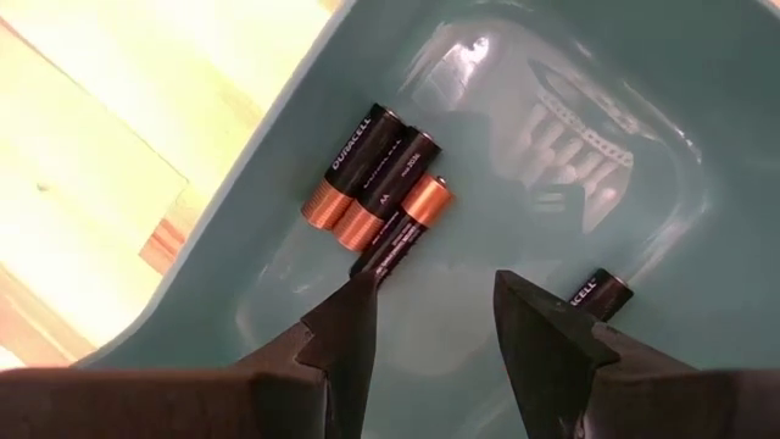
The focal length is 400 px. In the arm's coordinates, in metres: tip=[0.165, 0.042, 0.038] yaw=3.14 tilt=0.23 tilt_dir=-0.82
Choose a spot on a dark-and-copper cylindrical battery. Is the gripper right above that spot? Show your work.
Dark-and-copper cylindrical battery: at (429, 199)
Spot straight below the gripper: (440, 249)
Offset right in the image ≈ -0.004 m
Offset up in the image ≈ 0.021 m
Image right, in the arm's axes = (cos(yaw), sin(yaw)) = (cos(3.14), sin(3.14)) = (-1.000, 0.002)
Image up, in the arm's axes = (-sin(yaw), cos(yaw)) = (-0.002, -1.000)
Move = offset right × image right + offset up × image up = -0.004 × (-1.000, 0.002) + 0.021 × (-0.002, -1.000) = (0.004, -0.021) m
Target = tip + move = (0.165, 0.042) + (0.004, -0.021) = (0.169, 0.021) m
Length of the move = √(0.004² + (-0.021)²) = 0.021 m
Lined up (within 0.02 m)? 0.021 ≥ 0.02, so no
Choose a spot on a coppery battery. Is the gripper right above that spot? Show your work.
Coppery battery: at (602, 296)
Spot straight below the gripper: (440, 249)
Offset right in the image ≈ 0.058 m
Offset up in the image ≈ -0.014 m
Image right, in the arm's axes = (cos(yaw), sin(yaw)) = (cos(3.14), sin(3.14)) = (-1.000, 0.002)
Image up, in the arm's axes = (-sin(yaw), cos(yaw)) = (-0.002, -1.000)
Move = offset right × image right + offset up × image up = 0.058 × (-1.000, 0.002) + (-0.014) × (-0.002, -1.000) = (-0.058, 0.014) m
Target = tip + move = (0.165, 0.042) + (-0.058, 0.014) = (0.107, 0.056) m
Length of the move = √((-0.058)² + 0.014²) = 0.060 m
Lined up (within 0.02 m)? 0.060 ≥ 0.02, so no
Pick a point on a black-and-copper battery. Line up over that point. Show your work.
Black-and-copper battery: at (378, 133)
Spot straight below the gripper: (440, 249)
Offset right in the image ≈ -0.022 m
Offset up in the image ≈ 0.043 m
Image right, in the arm's axes = (cos(yaw), sin(yaw)) = (cos(3.14), sin(3.14)) = (-1.000, 0.002)
Image up, in the arm's axes = (-sin(yaw), cos(yaw)) = (-0.002, -1.000)
Move = offset right × image right + offset up × image up = -0.022 × (-1.000, 0.002) + 0.043 × (-0.002, -1.000) = (0.022, -0.043) m
Target = tip + move = (0.165, 0.042) + (0.022, -0.043) = (0.187, -0.001) m
Length of the move = √(0.022² + (-0.043)²) = 0.048 m
Lined up to begin with (within 0.02 m)? 0.048 ≥ 0.02, so no
